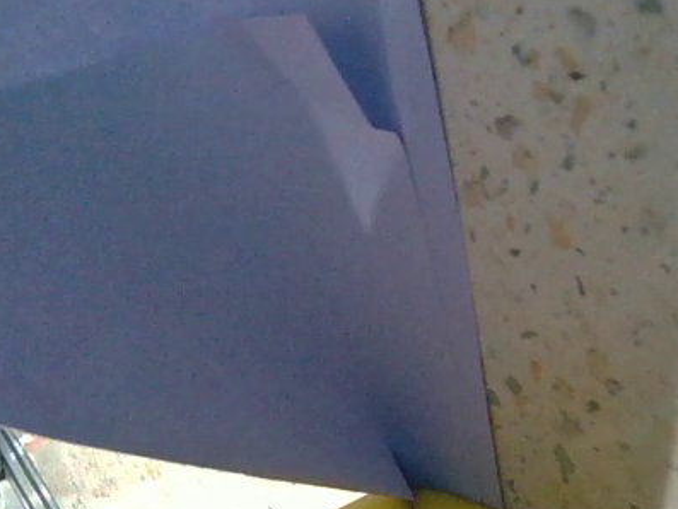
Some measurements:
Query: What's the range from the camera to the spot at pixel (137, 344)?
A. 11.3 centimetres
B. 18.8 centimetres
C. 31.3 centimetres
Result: A
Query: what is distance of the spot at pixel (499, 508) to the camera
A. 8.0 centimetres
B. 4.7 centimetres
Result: A
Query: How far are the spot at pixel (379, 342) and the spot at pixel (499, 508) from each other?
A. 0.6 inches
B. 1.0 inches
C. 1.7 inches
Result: B
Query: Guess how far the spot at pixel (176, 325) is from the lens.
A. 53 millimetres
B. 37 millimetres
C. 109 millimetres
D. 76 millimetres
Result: C
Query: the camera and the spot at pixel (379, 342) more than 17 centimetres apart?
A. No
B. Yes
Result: A
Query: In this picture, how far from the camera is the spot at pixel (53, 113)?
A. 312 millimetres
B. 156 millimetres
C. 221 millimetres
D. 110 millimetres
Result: D
